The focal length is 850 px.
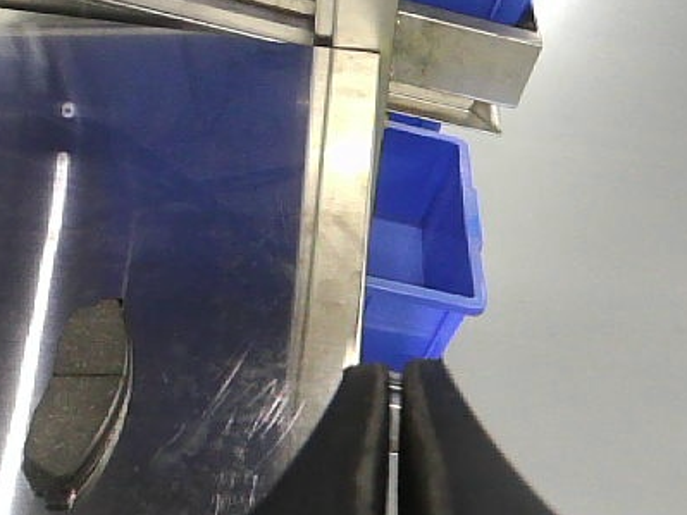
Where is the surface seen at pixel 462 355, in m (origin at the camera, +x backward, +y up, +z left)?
(-1.453, -0.168, -0.203)

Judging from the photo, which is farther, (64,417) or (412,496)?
(64,417)

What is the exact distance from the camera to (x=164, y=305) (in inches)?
18.15

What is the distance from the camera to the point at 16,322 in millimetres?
437

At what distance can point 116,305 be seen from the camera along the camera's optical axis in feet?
1.49

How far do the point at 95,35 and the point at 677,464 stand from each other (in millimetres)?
1173

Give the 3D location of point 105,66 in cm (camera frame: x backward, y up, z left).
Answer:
(-62.8, 14.1, 17.4)

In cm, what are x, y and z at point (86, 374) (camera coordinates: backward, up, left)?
(-41.6, -5.5, 12.1)

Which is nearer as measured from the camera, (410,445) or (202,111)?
(410,445)

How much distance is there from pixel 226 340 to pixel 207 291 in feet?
0.12

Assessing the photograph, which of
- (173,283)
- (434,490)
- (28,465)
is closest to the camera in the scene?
(434,490)

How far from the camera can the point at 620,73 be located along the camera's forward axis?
2210 mm

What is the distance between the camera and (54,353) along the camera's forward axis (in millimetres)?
427

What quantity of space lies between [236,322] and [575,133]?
66.09 inches

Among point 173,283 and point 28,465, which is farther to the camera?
point 173,283

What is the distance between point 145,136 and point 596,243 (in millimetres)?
1378

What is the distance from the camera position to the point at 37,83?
0.60 meters

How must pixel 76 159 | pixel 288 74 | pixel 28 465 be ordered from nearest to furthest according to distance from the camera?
pixel 28 465, pixel 76 159, pixel 288 74

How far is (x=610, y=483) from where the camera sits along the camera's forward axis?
52.89 inches

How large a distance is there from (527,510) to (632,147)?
209.6 cm

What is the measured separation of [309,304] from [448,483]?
39.2 centimetres

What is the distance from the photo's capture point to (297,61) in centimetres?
66.9

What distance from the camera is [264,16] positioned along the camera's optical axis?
713mm
